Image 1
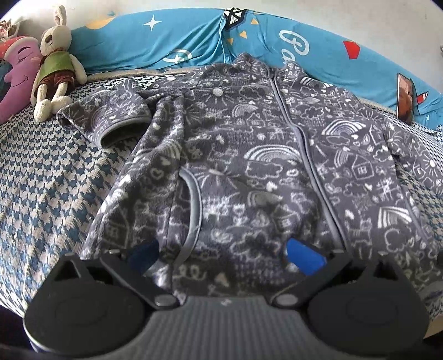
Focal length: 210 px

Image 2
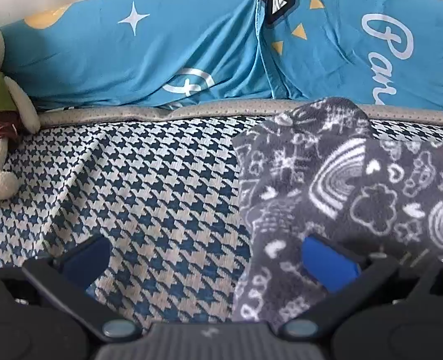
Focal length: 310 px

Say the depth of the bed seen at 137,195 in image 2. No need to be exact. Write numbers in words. thirty-one centimetres
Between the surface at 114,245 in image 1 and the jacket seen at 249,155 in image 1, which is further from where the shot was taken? the jacket seen at 249,155 in image 1
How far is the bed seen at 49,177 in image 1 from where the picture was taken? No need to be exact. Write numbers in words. nineteen centimetres
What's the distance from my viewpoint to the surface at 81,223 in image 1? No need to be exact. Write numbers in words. sixteen centimetres
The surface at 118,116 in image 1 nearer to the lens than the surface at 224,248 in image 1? no
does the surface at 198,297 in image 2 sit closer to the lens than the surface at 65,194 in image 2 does yes
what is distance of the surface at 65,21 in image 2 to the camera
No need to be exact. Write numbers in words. thirty-eight centimetres
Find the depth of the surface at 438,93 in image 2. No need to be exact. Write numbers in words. thirty-four centimetres
